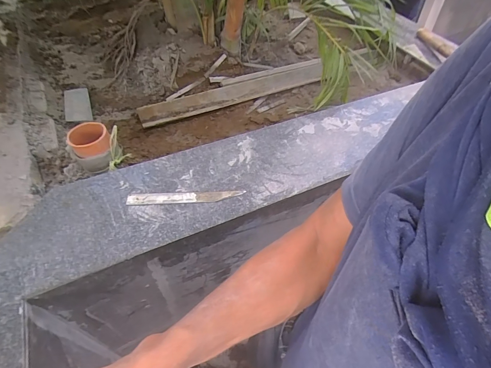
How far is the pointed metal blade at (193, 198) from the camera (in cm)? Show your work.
Edge pixels: (127, 198), (242, 194)
Actual size ≈ 22.6 cm
Apparent size = √((242 − 127)² + (198 − 194)²) = 115 px
Focal length ≈ 290 px
Distance = focal length × actual size ÷ apparent size = 290 × 22.6 ÷ 115 = 57.0 cm
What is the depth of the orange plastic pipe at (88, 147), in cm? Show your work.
Edge pixels: (90, 121), (90, 172)
Actual size ≈ 11.8 cm
Apparent size = 172 − 121 = 51 px
Distance = focal length × actual size ÷ apparent size = 290 × 11.8 ÷ 51 = 67.1 cm
